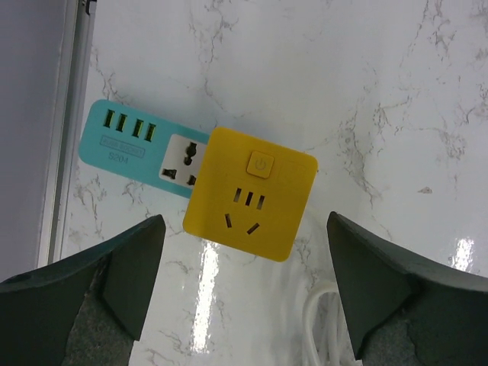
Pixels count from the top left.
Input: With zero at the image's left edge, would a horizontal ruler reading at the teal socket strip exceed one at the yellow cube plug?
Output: no
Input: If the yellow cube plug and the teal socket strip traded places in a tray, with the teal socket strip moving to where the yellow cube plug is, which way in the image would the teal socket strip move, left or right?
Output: right
